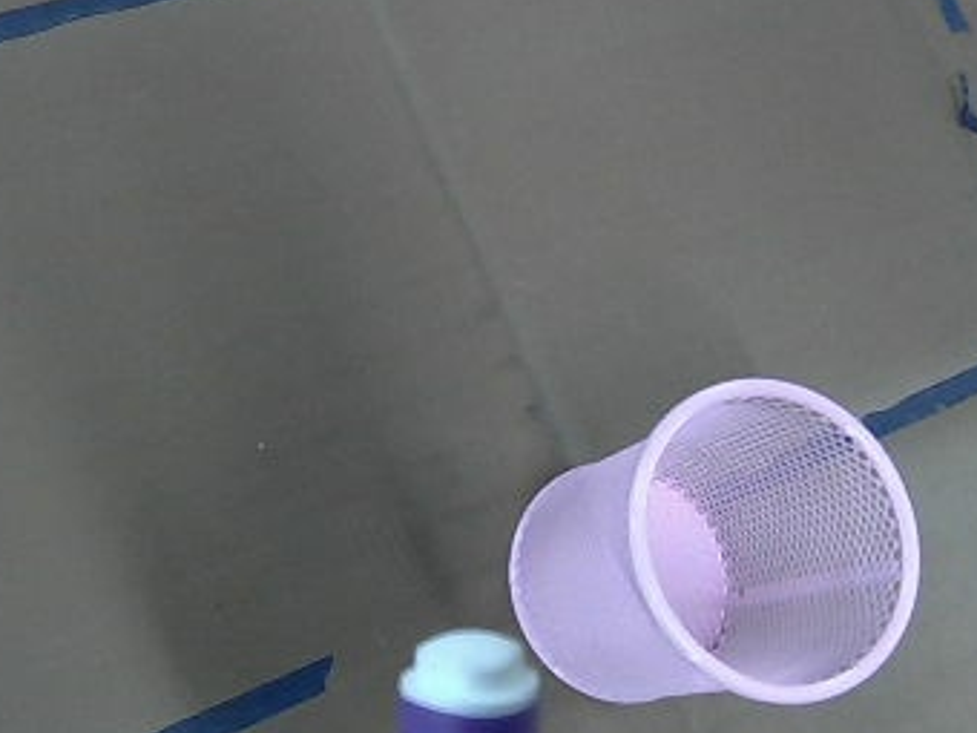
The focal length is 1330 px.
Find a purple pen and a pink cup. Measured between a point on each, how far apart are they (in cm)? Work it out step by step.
Purple pen: at (469, 685), depth ≈ 14.4 cm
Pink cup: at (737, 556), depth ≈ 46.0 cm
Difference across the image ≈ 11.5 cm
Depth difference = 46.0 - 14.4 = 31.6 cm
Straight-line distance = sqrt(difference across the image^2 + depth difference^2) = sqrt(11.5^2 + 31.6^2) = 33.6 cm
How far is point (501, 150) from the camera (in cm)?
48.8
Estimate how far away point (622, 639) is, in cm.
38.5
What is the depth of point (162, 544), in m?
0.419
